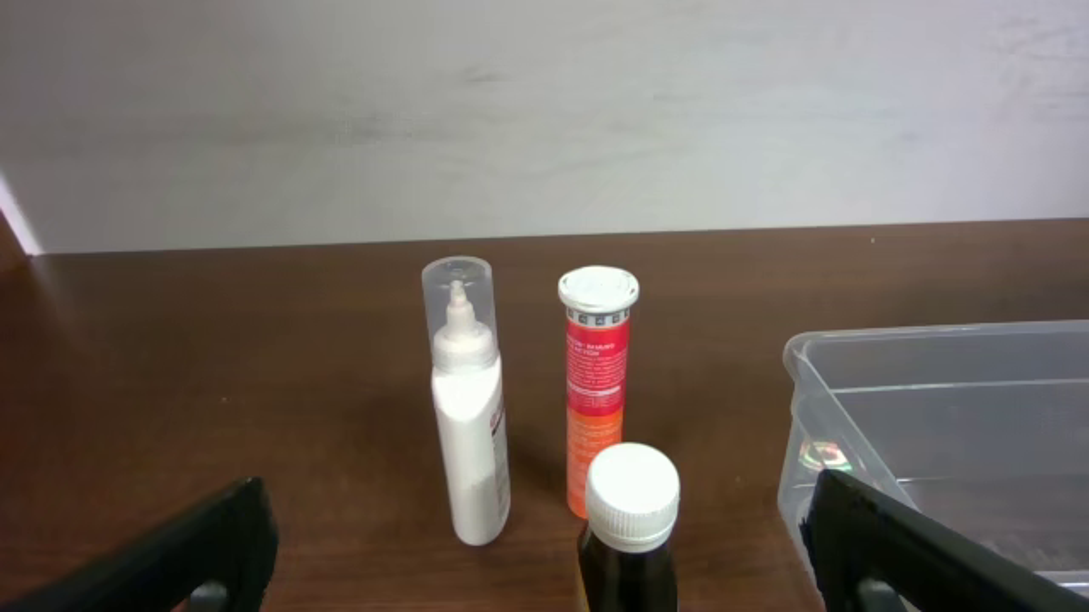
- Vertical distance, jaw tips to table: 17.4 centimeters
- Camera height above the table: 25.2 centimeters
